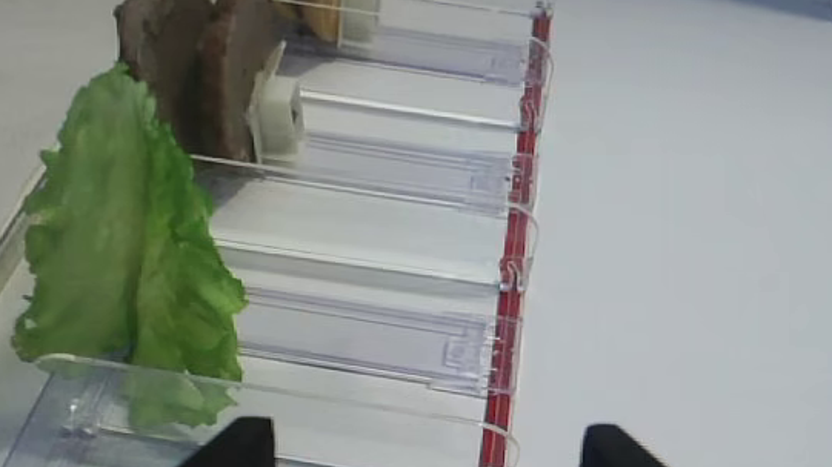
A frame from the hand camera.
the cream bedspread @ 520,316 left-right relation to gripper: cream bedspread not visible
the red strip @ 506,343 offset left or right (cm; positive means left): -3.3
